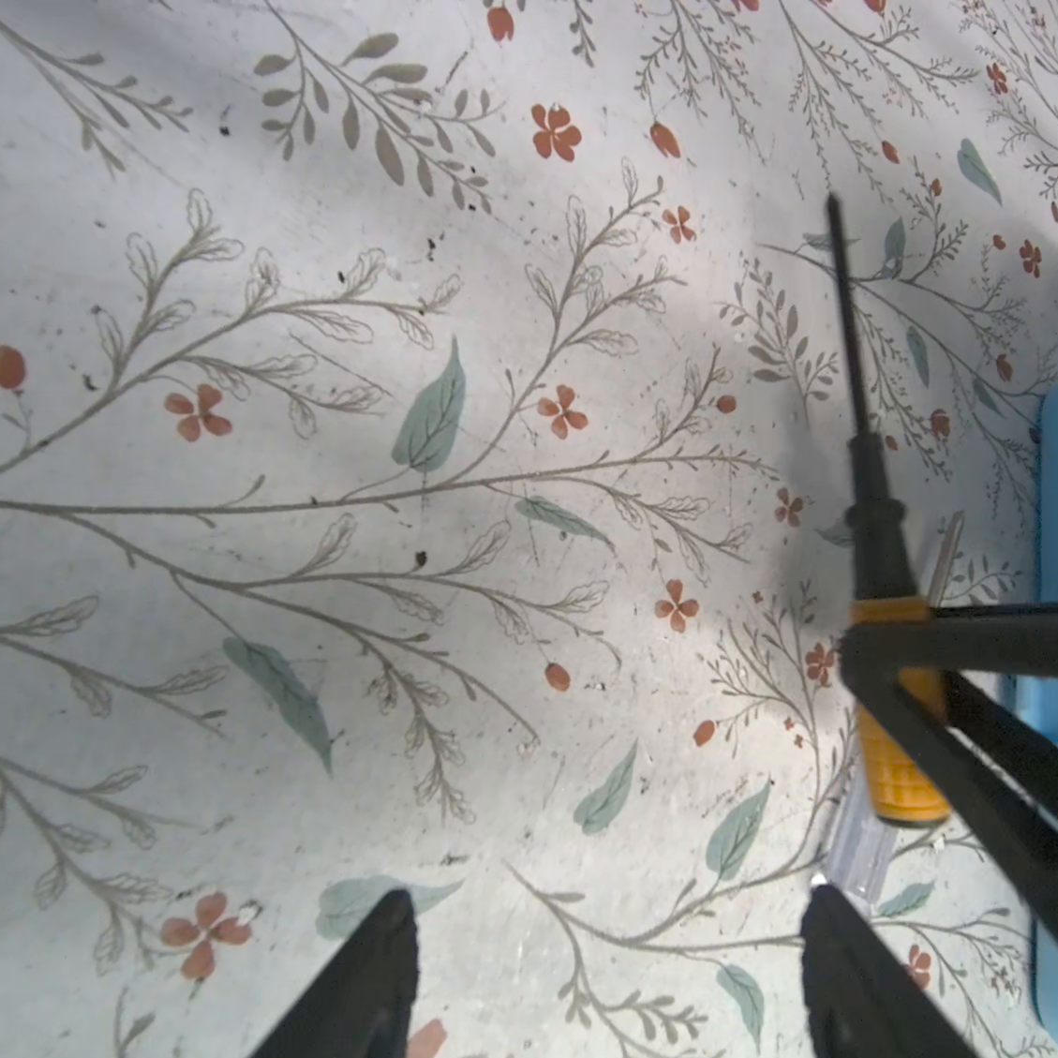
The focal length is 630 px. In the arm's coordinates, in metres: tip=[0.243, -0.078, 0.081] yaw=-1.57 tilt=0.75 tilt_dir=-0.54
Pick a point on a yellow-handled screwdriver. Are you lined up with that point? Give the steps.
Yellow-handled screwdriver: pixel (885, 595)
Spot straight below the gripper: (480, 827)
Error right in the image ≈ 0.100 m
Error up in the image ≈ 0.054 m
Image right, in the arm's axes = (cos(yaw), sin(yaw)) = (cos(-1.57), sin(-1.57)) = (0.001, -1.000)
Image up, in the arm's axes = (-sin(yaw), cos(yaw)) = (1.000, 0.001)
Move = error right * image right + error up * image up = 0.100 * (0.001, -1.000) + 0.054 * (1.000, 0.001) = (0.054, -0.100) m
Target = tip + move = (0.243, -0.078) + (0.054, -0.100) = (0.297, -0.178) m
Length of the move = sqrt(0.054^2 + (-0.100)^2) = 0.114 m
Lined up (within 0.02 m)? 0.114 >= 0.02, so no
